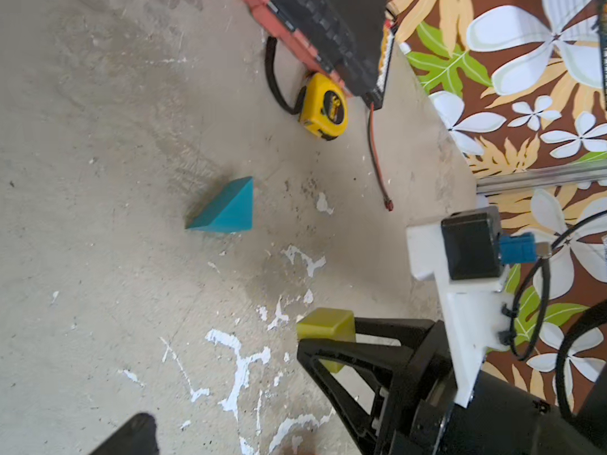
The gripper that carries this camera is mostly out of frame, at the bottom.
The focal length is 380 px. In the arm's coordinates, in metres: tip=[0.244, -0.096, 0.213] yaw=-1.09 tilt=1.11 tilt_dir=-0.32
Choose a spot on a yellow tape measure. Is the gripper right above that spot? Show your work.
Yellow tape measure: at (321, 114)
Going straight down, the gripper lands at: (31, 373)
Gap right in the image ≈ 0.205 m
Gap up in the image ≈ 0.214 m
Image right, in the arm's axes = (cos(yaw), sin(yaw)) = (cos(-1.09), sin(-1.09)) = (0.462, -0.887)
Image up, in the arm's axes = (-sin(yaw), cos(yaw)) = (0.887, 0.462)
Move = gap right × image right + gap up × image up = 0.205 × (0.462, -0.887) + 0.214 × (0.887, 0.462) = (0.285, -0.083) m
Goal = tip + move = (0.244, -0.096) + (0.285, -0.083) = (0.529, -0.179) m
Length of the move = √(0.285² + (-0.083)²) = 0.297 m
Lined up (within 0.02 m)? 0.297 ≥ 0.02, so no
